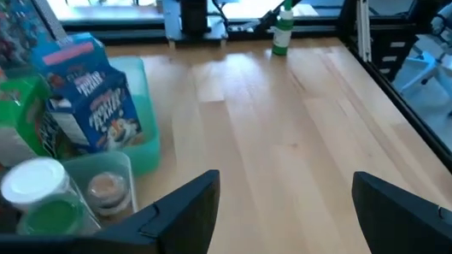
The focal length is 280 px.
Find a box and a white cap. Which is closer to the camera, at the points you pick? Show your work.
Box: pixel (90, 107), depth: about 29.2 cm
White cap: pixel (36, 180), depth: about 23.3 cm
Depths: 23.3 < 29.2
Answer: white cap
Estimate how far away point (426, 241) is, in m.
0.065
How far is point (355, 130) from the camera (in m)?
0.483
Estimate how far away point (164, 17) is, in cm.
60.1
